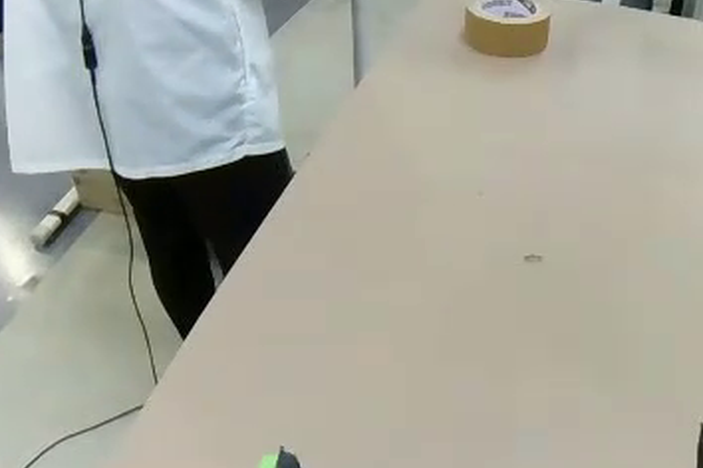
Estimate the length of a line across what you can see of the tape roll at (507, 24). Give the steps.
Real span ≈ 10.5 cm
Opposite edges: (465, 25), (549, 25)
Apparent span = 549 - 465 = 84 px
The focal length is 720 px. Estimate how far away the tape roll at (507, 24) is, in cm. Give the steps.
Depth = focal length · real span / apparent span = 720 · 10.5 / 84 = 90.0 cm
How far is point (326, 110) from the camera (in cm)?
241.3
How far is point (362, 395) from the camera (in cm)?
49.7
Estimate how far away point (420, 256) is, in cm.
60.6
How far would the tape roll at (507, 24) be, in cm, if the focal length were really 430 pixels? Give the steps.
Depth = focal length · real span / apparent span = 430 · 10.5 / 84 = 53.8 cm
